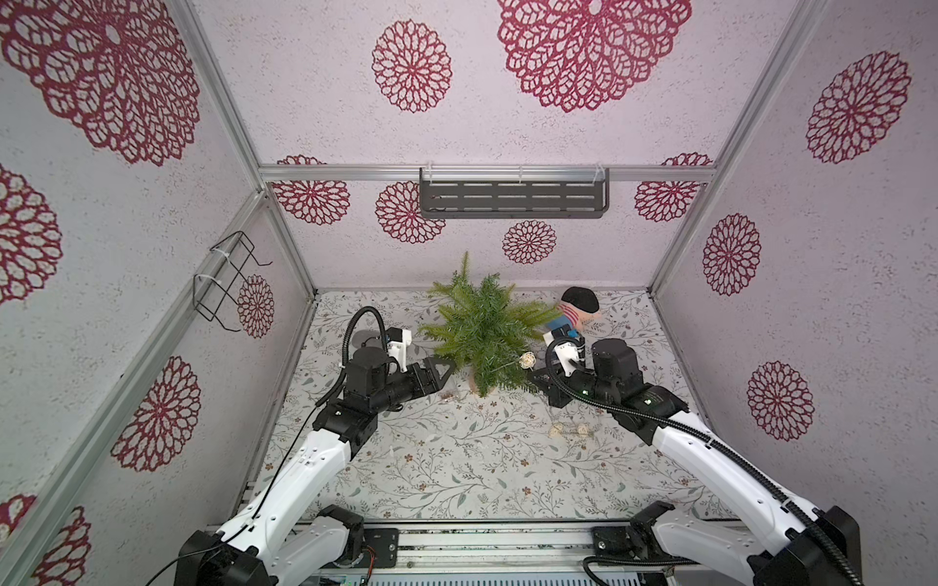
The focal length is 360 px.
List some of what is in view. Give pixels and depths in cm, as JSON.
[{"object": "small green christmas tree", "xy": [485, 330], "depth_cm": 76.9}]
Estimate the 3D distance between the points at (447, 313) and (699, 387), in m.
0.794
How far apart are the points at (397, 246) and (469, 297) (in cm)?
52.0
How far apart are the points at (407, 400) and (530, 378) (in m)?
0.256
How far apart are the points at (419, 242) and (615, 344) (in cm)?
73.0
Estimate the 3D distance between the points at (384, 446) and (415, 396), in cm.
27.9
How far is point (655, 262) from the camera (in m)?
1.205
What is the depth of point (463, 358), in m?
0.763
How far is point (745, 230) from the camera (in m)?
0.887
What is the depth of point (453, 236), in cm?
112.3
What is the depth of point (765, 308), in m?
0.829
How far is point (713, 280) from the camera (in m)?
1.009
